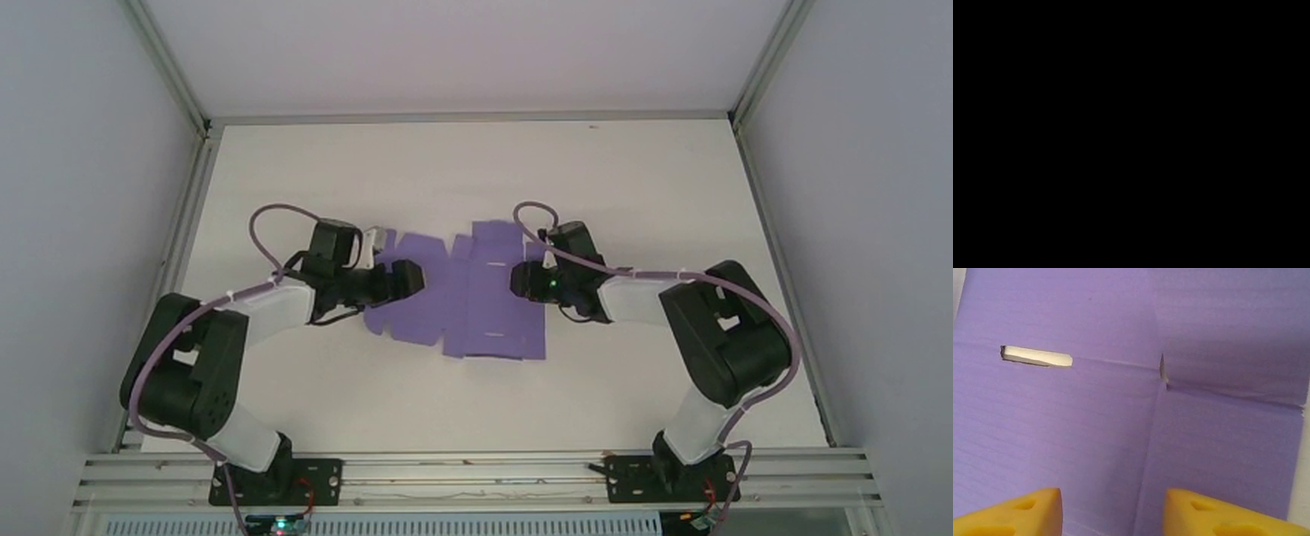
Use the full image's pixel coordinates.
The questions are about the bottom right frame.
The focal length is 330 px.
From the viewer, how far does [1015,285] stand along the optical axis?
119 mm

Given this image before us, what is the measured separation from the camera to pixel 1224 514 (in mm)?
77

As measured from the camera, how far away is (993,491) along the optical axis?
126 millimetres

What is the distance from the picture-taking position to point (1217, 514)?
0.077 metres

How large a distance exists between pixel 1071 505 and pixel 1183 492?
4.1 centimetres

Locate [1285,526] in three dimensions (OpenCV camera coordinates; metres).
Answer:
(0.032, 0.026, 0.073)

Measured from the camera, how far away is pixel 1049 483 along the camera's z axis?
115 millimetres

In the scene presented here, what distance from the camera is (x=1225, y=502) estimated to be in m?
0.086

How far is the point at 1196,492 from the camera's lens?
0.307 ft

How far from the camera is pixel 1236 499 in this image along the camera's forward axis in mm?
89

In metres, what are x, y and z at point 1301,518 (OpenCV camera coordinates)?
(0.040, 0.028, 0.083)
